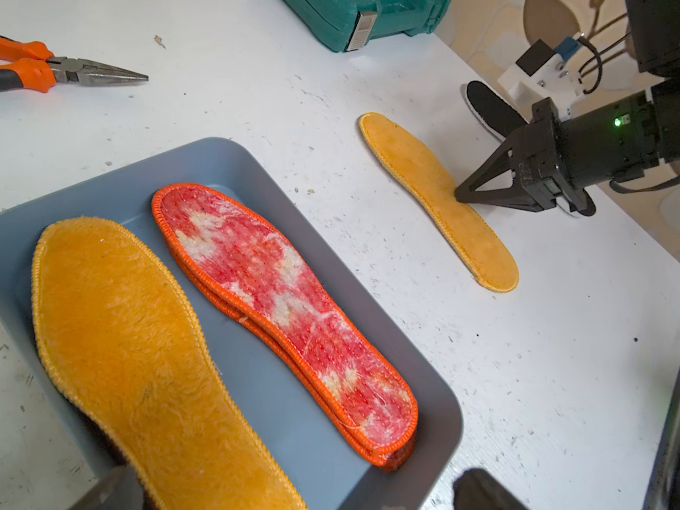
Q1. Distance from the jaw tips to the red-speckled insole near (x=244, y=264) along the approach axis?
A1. 16.8 cm.

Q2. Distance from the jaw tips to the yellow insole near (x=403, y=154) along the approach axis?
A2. 34.8 cm.

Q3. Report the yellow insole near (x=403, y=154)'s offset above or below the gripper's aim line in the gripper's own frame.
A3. Up by 3.5 cm.

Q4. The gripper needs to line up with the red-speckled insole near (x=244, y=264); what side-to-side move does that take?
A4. Left by 4.0 cm.

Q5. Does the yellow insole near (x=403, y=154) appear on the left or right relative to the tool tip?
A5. Right.

